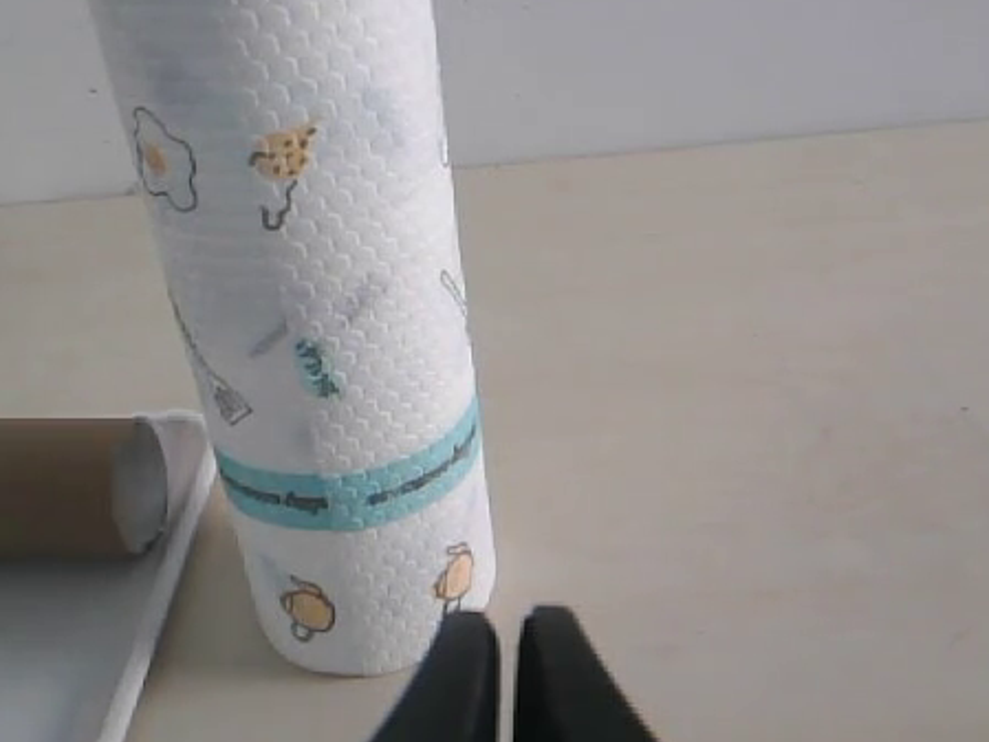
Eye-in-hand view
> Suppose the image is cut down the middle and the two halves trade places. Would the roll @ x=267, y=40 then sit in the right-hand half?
yes
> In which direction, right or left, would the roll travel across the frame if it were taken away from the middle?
left
